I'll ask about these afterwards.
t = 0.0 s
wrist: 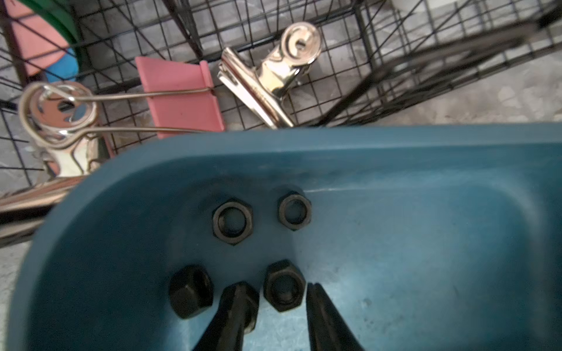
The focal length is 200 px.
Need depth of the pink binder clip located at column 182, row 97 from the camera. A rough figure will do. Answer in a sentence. Seen from the camera, the pink binder clip located at column 182, row 97 lies at a depth of 9 centimetres.
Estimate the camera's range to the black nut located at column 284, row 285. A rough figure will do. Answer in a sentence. From where the picture was taken, the black nut located at column 284, row 285 is about 11 centimetres away.
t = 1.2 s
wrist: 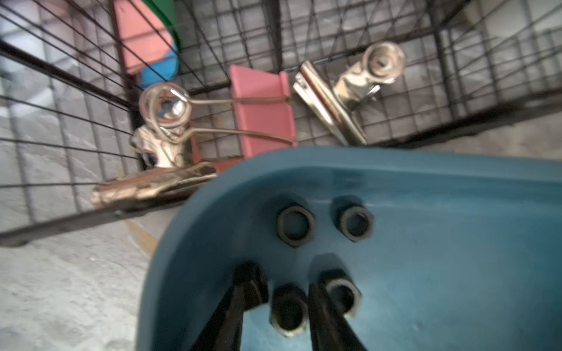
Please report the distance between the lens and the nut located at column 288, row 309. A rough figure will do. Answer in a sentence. From the viewpoint of this photo, the nut located at column 288, row 309 is 10 centimetres away.
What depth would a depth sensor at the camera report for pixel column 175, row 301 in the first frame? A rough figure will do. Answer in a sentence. The image puts pixel column 175, row 301 in the first frame at a depth of 9 centimetres.
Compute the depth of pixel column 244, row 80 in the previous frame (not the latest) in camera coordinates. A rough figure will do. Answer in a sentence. The distance from the camera to pixel column 244, row 80 in the previous frame (not the latest) is 10 centimetres.
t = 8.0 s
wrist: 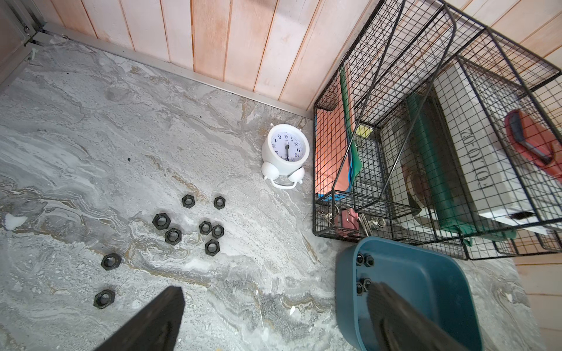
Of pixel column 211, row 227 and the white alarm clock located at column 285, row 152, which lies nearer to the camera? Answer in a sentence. Looking at pixel column 211, row 227 and the white alarm clock located at column 285, row 152, the camera sits closer to pixel column 211, row 227.
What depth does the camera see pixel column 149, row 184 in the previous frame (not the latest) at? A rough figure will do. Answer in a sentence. Along the camera's viewing axis, pixel column 149, row 184 in the previous frame (not the latest) is 9 centimetres out.
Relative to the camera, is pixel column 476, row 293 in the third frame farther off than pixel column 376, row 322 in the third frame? yes
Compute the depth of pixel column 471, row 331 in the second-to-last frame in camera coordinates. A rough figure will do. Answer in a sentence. The camera is separated from pixel column 471, row 331 in the second-to-last frame by 11 centimetres.
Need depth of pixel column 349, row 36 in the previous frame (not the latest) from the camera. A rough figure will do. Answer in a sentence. From the look of it, pixel column 349, row 36 in the previous frame (not the latest) is 11 centimetres from the camera.
